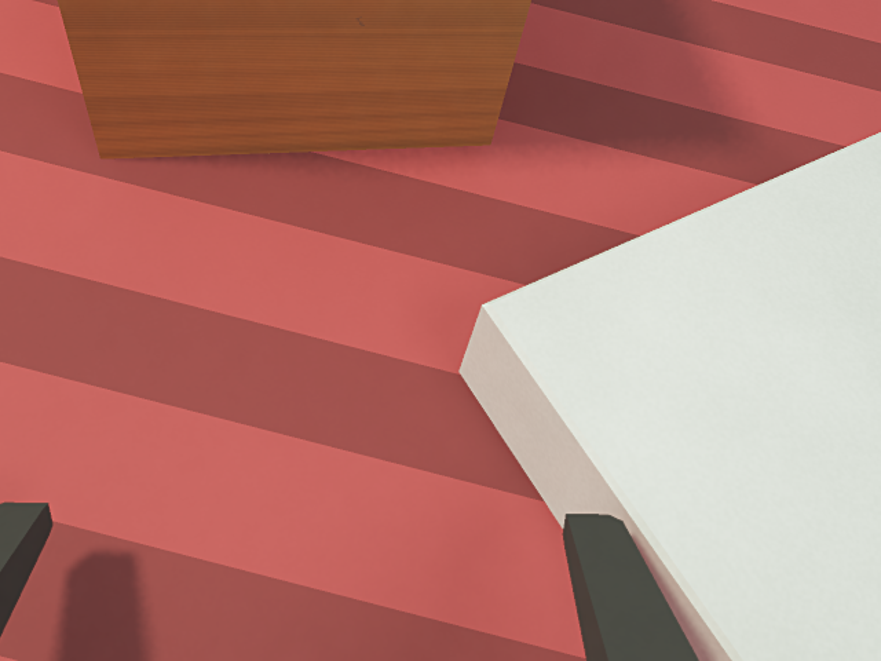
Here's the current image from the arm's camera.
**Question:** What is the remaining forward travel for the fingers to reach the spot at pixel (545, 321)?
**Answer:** 2.4 centimetres

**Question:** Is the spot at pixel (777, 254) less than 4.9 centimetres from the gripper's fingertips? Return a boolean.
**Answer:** false

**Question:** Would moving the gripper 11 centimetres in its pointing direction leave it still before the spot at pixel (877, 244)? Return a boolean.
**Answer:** false

